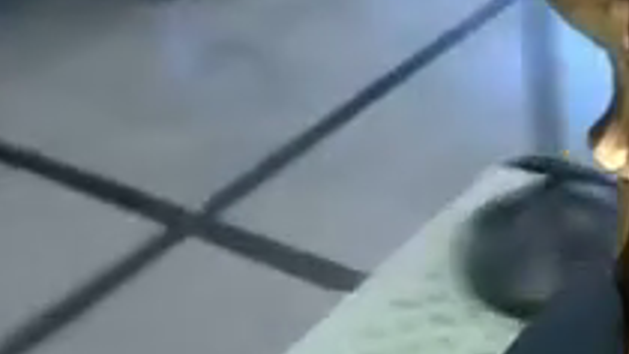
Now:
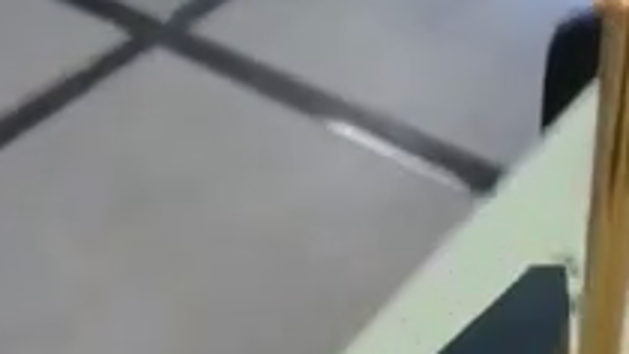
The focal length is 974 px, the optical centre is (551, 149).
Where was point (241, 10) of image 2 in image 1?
[266, 198]
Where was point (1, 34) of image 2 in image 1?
[45, 236]
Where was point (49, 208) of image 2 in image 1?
out of view
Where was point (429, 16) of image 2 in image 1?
[442, 189]
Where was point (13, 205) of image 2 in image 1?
out of view
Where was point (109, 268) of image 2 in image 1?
out of view
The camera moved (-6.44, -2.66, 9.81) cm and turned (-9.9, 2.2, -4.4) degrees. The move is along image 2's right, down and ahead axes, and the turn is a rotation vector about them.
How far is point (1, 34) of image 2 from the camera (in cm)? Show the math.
In image 1: (45, 236)
Lens distortion: small
Corrected for the turn = (45, 236) rotated by (9.9, -2.2, 4.4) degrees = (-4, 26)
Parallax in y = 26 - 34 = -8 px, too small to triangulate
Estimated depth ≈ 214.8 cm
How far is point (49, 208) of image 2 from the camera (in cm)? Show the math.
In image 1: out of view, so can't triangulate
Estimated depth ≈ 172.4 cm
